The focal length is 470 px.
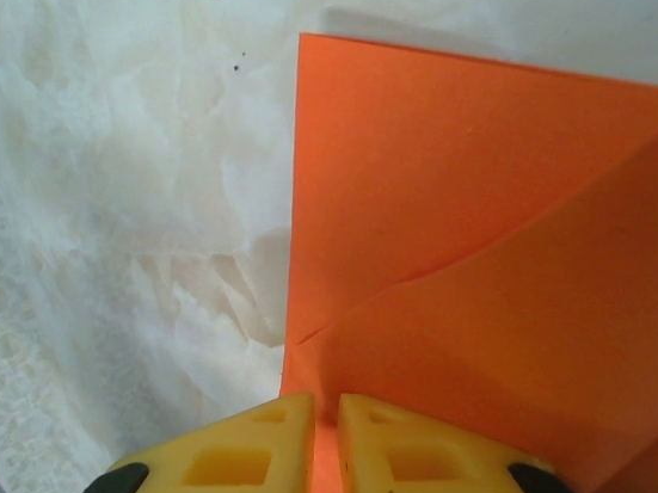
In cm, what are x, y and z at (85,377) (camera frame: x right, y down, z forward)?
(-10.0, 5.4, 19.2)

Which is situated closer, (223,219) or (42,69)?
(223,219)

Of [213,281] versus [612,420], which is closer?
[612,420]

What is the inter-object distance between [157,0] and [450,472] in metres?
0.104

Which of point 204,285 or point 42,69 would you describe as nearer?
point 204,285

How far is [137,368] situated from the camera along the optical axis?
0.154 meters

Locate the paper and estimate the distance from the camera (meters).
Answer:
(484, 242), 0.065 meters

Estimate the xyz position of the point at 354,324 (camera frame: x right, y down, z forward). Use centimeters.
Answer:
(0.4, 1.4, 8.4)

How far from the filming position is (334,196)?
7.9 cm

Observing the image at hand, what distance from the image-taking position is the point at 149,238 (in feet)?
0.411

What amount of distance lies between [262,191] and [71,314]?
0.431ft

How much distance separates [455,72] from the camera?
0.060m

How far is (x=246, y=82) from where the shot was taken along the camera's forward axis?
0.086 meters

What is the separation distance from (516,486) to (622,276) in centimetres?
2.9

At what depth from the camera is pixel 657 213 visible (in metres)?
0.051

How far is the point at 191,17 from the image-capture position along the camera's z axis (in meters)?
0.090

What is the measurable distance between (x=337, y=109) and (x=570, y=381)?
0.051 metres

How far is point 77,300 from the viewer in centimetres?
17.3
